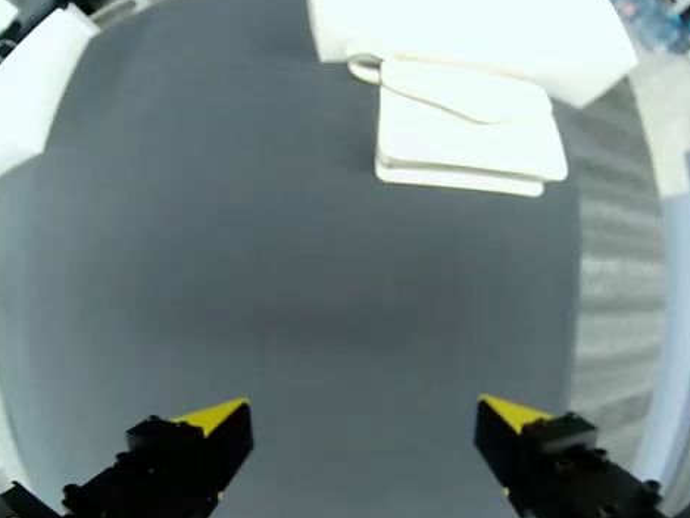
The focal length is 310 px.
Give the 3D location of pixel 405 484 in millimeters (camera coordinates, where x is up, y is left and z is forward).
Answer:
(-268, -69, 296)

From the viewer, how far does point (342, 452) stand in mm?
305

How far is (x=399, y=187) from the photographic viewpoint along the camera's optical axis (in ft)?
1.074

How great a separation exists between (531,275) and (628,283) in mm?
182

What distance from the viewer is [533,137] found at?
0.262 metres

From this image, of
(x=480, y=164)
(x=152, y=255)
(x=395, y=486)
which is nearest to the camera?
(x=480, y=164)

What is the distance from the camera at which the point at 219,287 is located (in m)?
0.329

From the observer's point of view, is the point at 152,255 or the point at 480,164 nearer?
the point at 480,164

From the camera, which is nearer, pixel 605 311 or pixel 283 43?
pixel 605 311

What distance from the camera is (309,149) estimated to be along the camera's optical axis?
336 mm

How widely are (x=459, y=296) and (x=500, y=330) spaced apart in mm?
63

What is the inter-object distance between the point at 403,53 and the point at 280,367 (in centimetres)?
39.6

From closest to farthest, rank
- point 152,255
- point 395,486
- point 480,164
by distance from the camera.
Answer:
point 480,164, point 395,486, point 152,255

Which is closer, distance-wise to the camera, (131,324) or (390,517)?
(390,517)

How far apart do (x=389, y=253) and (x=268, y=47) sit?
33.0cm

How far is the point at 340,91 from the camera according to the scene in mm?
341

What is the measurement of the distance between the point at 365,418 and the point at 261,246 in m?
0.219

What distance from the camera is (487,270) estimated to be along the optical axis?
315 millimetres

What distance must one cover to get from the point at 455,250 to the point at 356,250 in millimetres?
105

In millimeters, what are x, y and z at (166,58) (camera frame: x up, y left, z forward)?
(329, 288, 366)

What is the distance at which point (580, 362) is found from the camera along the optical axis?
297 millimetres

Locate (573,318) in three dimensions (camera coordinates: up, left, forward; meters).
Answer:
(-0.067, -0.278, 0.303)

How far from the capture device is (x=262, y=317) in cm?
32.3
